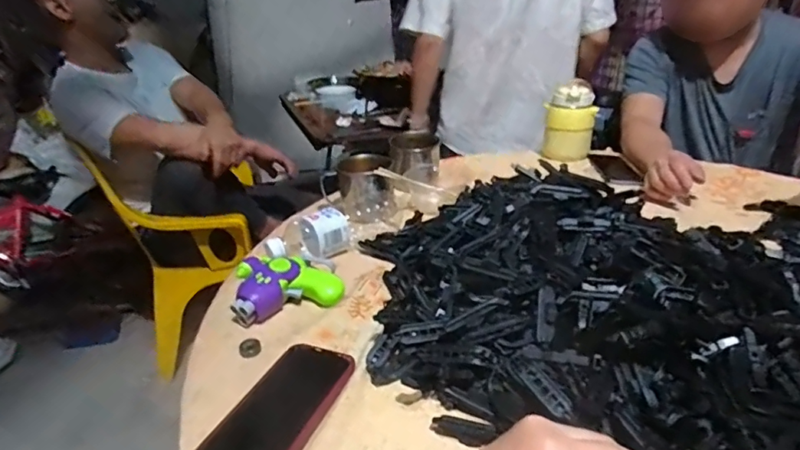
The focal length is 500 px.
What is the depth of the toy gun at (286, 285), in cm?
61.3
